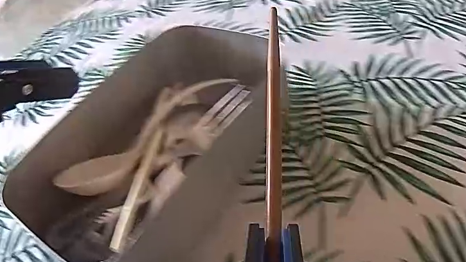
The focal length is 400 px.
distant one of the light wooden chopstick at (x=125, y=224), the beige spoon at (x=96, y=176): The beige spoon.
